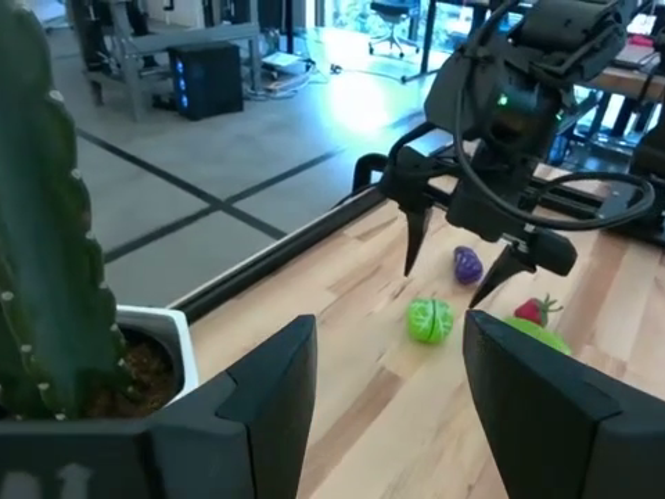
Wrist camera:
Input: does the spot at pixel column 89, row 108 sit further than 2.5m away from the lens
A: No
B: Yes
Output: B: Yes
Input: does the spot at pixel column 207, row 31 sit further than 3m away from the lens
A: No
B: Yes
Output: B: Yes
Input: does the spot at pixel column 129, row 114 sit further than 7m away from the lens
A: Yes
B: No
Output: B: No
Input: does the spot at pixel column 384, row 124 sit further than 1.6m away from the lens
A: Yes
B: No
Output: A: Yes
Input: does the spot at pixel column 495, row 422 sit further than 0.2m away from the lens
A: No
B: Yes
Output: A: No
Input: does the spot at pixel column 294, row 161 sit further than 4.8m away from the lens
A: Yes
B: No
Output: B: No
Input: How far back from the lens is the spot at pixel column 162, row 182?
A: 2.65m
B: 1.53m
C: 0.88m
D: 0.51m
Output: A: 2.65m
